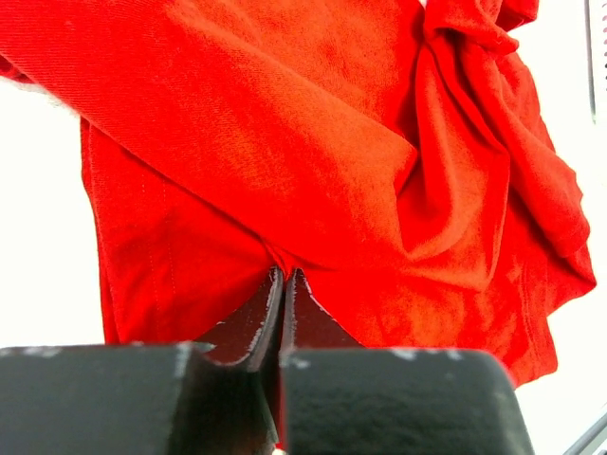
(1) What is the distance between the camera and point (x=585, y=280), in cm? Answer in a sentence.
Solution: The camera is 28.1 cm from point (x=585, y=280).
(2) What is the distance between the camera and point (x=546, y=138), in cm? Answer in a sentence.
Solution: The camera is 29.0 cm from point (x=546, y=138).
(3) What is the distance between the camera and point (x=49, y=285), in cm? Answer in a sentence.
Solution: The camera is 12.2 cm from point (x=49, y=285).
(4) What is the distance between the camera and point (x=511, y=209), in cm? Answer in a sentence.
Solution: The camera is 26.5 cm from point (x=511, y=209).
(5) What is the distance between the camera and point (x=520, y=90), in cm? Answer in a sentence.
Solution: The camera is 25.0 cm from point (x=520, y=90).
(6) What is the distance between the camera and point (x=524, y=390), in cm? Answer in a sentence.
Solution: The camera is 28.5 cm from point (x=524, y=390).
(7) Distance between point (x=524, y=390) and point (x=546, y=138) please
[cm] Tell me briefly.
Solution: About 19.7 cm apart.
